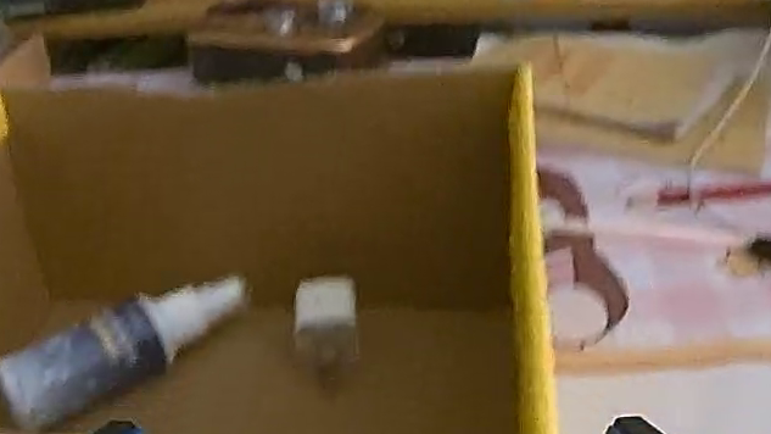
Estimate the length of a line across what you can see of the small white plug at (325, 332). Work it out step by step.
True span ≈ 4.0 cm
Endpoints: (325, 277), (325, 371)
Span in the image = 371 − 277 = 94 px
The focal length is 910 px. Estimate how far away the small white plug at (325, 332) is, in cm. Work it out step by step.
Distance from the camera = focal length × true span / span in the image = 910 × 4.0 / 94 = 38.7 cm
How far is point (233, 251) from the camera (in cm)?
40.8
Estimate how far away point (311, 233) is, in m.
0.399
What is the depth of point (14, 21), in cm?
73.7
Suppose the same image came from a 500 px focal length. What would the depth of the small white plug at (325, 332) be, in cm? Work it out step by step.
Distance from the camera = focal length × true span / span in the image = 500 × 4.0 / 94 = 21.3 cm
